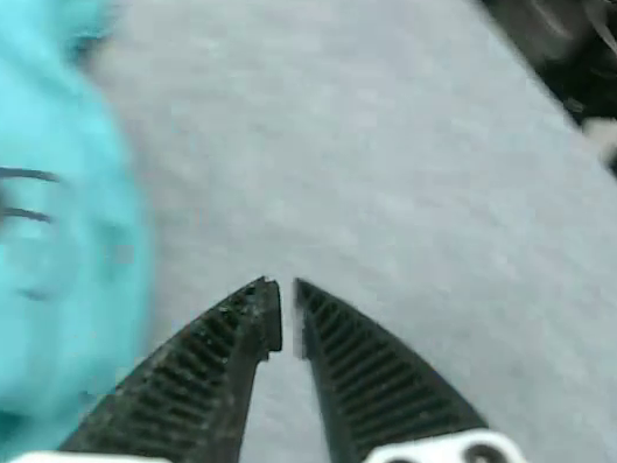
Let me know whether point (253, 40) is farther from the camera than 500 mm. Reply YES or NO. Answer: NO.
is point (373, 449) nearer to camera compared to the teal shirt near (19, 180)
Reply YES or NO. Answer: YES.
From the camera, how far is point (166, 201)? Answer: 245 mm.
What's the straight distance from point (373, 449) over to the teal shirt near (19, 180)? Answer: 166 mm.
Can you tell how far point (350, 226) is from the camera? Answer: 276 mm.
